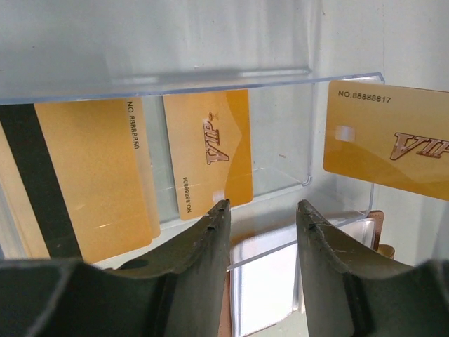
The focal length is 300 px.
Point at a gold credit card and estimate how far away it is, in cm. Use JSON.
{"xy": [419, 140], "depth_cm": 14.1}
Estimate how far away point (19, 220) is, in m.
0.137
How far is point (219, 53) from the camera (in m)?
0.183
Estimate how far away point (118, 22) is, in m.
0.151
